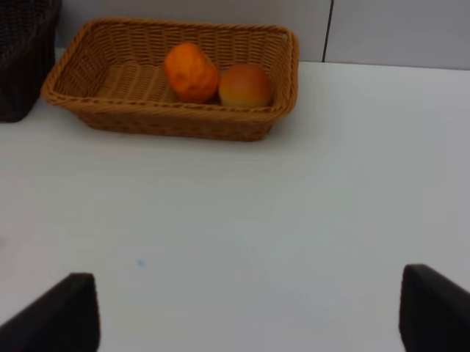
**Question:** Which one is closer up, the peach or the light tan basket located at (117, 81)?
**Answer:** the peach

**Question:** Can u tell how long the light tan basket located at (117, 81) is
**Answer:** 27.5cm

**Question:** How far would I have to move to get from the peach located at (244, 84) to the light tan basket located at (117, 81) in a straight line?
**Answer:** 18.4cm

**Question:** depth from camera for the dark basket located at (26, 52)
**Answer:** 49.6cm

